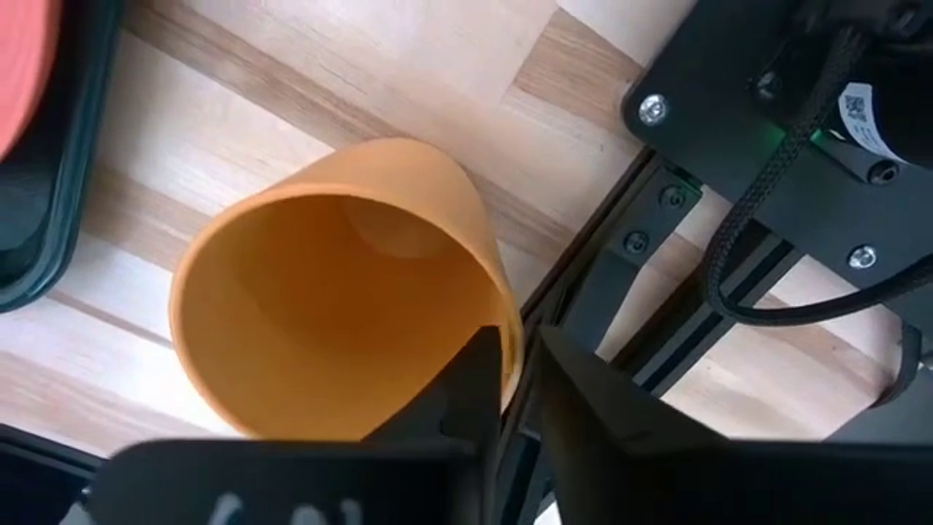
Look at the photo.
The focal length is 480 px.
If the end effector travels 30 mm straight along where it's pointed, does it stop short of the small orange-yellow cup @ x=343, y=285? Yes or no? Yes
Before grasping the small orange-yellow cup @ x=343, y=285, does the gripper need to go left? Yes or no? Yes
